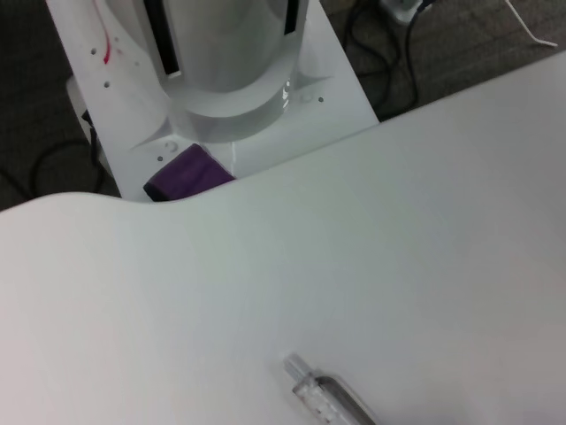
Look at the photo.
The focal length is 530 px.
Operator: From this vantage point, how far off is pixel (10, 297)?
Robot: 229 millimeters.
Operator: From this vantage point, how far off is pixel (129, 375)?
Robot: 225 millimeters.
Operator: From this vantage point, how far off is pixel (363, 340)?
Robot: 235 millimeters.
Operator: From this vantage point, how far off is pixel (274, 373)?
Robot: 229 millimeters.
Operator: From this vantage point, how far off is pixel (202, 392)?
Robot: 225 millimeters.
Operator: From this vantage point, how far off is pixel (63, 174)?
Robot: 1020 millimeters.
